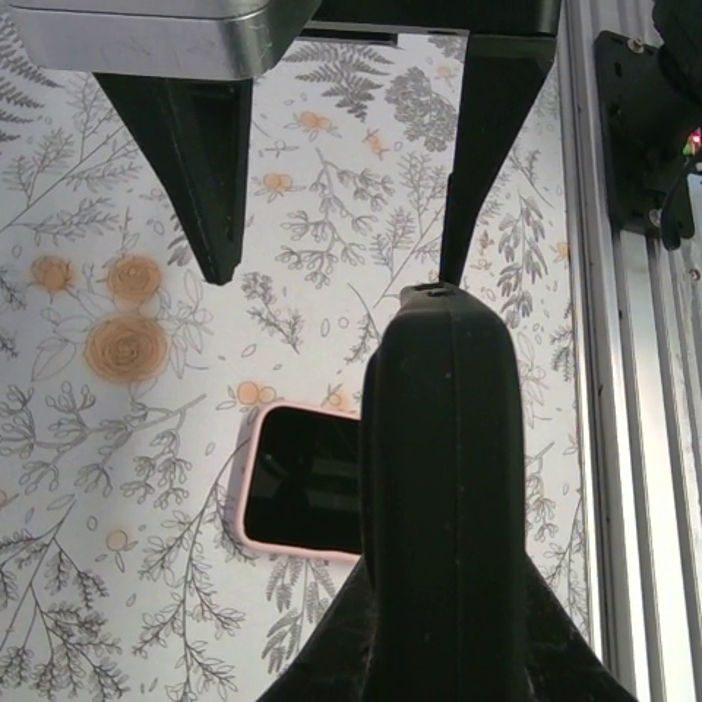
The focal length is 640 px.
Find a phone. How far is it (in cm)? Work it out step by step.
Location: (299, 505)
Endpoints: (295, 555), (312, 407)
Apparent size = sqrt((312 - 295)^2 + (555 - 407)^2) = 149 px
True size: about 7.4 cm
Distance = focal length * true size / apparent size = 640 * 7.4 / 149 = 31.8 cm
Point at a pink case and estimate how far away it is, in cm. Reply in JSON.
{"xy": [263, 547], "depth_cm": 30.1}
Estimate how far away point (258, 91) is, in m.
0.413
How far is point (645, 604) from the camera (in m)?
0.365
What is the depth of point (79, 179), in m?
0.352
